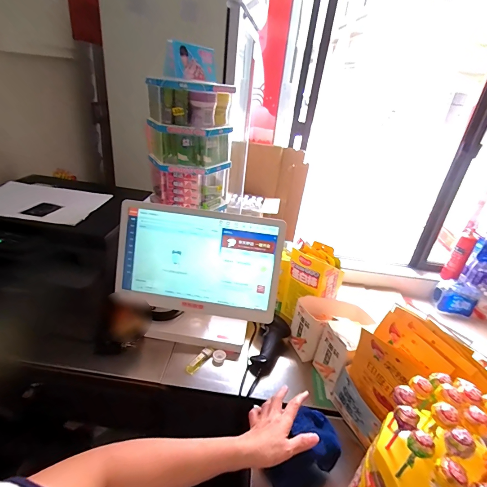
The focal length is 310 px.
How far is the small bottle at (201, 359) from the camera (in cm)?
71.5
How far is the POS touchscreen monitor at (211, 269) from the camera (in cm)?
67.1
